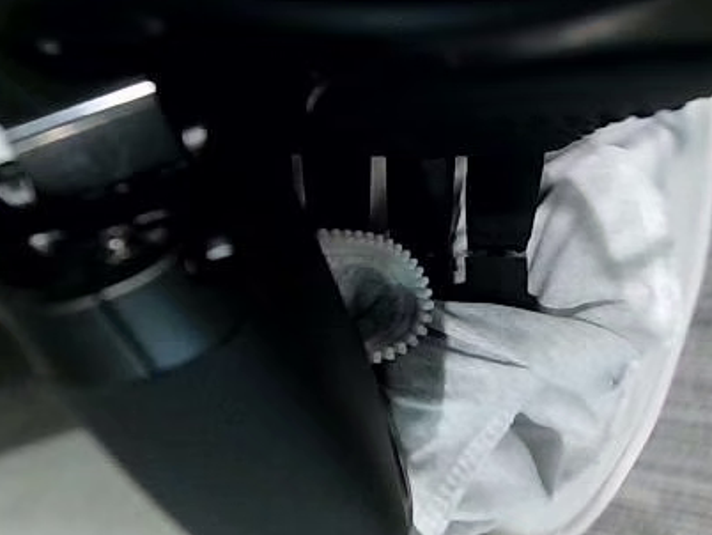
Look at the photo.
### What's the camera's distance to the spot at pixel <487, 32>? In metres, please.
0.066 m.

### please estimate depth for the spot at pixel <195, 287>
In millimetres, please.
63 mm.

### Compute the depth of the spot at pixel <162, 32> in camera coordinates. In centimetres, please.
6.5 cm.

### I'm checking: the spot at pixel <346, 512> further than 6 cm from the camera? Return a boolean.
True

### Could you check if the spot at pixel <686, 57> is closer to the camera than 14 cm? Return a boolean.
True

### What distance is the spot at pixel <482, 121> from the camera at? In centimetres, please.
7.7 cm.

